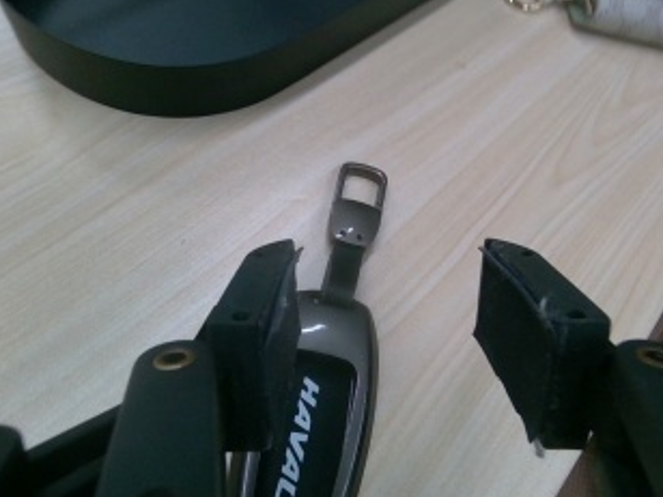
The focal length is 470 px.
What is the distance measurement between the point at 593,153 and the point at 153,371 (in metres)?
0.24

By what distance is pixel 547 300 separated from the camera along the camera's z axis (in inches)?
3.01

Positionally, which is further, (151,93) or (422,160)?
(422,160)

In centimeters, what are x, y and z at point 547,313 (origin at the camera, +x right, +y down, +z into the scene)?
(3.5, 1.0, 7.4)

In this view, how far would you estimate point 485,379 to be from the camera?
0.577 ft

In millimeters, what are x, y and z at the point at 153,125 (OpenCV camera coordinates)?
(-76, -53, 202)

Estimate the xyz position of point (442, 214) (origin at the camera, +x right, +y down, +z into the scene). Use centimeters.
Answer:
(4.9, -1.5, 20.6)

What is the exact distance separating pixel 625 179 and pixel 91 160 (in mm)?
250

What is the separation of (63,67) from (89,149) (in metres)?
0.04

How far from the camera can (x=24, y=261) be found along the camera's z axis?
169 millimetres

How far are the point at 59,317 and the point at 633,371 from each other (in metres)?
0.17

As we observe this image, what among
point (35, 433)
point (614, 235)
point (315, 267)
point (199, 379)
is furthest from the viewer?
point (614, 235)

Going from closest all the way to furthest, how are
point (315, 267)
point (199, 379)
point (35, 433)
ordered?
1. point (199, 379)
2. point (35, 433)
3. point (315, 267)

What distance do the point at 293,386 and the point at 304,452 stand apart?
2.0cm

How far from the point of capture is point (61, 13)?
219 millimetres

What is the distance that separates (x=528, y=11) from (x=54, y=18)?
260mm

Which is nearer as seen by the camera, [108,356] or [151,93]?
[108,356]

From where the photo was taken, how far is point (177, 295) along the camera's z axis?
0.565 feet

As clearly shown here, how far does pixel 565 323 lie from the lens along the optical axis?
7.0cm

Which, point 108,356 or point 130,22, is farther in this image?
point 130,22

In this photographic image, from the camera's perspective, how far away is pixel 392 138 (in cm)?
22.0

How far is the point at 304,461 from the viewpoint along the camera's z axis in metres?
0.14

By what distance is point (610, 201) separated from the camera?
22.5 cm
